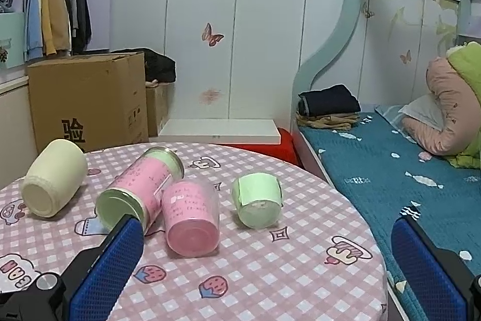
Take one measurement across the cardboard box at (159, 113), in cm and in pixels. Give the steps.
Real size ~ 25.2 cm
Endpoints: (159, 83), (159, 132)
Size in pixels = 132 - 83 = 49 px
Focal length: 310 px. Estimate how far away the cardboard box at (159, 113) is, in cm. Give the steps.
Distance = focal length * real size / size in pixels = 310 * 25.2 / 49 = 159.4 cm
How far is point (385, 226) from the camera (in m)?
0.823
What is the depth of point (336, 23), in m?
1.729
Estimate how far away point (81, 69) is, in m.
0.978
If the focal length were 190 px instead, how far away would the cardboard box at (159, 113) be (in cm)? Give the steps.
Distance = focal length * real size / size in pixels = 190 * 25.2 / 49 = 97.7 cm
